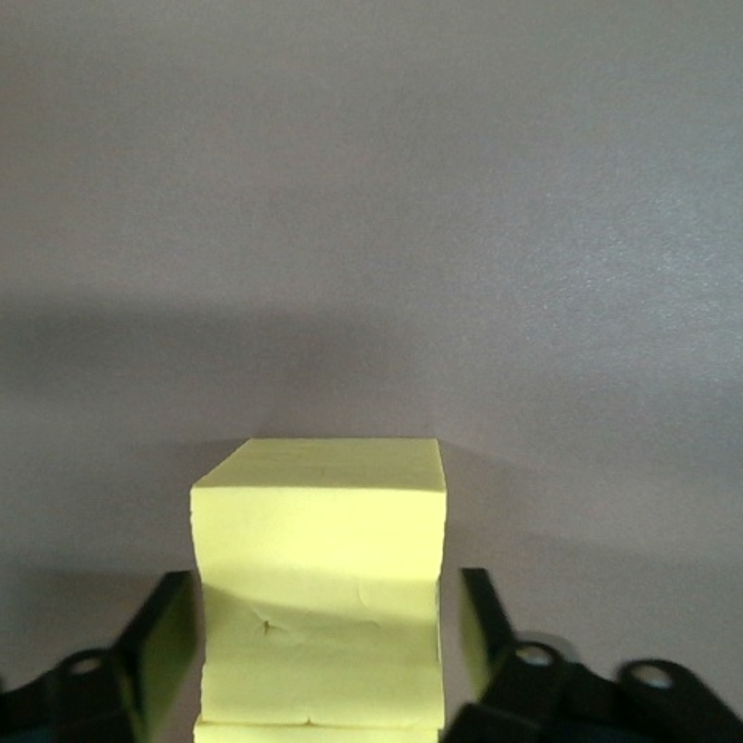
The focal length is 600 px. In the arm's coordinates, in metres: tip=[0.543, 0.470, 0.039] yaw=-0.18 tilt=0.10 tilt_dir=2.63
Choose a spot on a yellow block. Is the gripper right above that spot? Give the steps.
Yellow block: pixel (319, 527)
Going straight down, the gripper lands at: (326, 591)
Offset right in the picture ~ 0.003 m
Offset up in the picture ~ 0.027 m
Picture right, in the arm's axes = (cos(yaw), sin(yaw)) = (cos(-0.18), sin(-0.18)) = (0.984, -0.179)
Picture up, in the arm's axes = (-sin(yaw), cos(yaw)) = (0.179, 0.984)
Move = offset right * picture right + offset up * picture up = 0.003 * (0.984, -0.179) + 0.027 * (0.179, 0.984) = (0.008, 0.026) m
Target = tip + move = (0.543, 0.470) + (0.008, 0.026) = (0.551, 0.496) m
Length of the move = sqrt(0.008**2 + 0.026**2) = 0.027 m
Lined up (within 0.02 m)? 0.027 >= 0.02, so no
